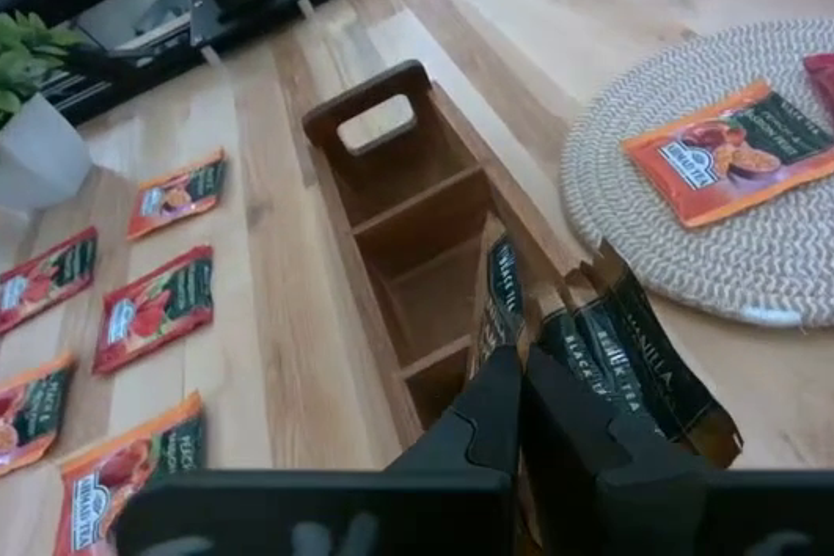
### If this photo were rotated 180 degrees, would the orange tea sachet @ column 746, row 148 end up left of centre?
yes

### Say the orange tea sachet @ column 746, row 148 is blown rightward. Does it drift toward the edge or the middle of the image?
the edge

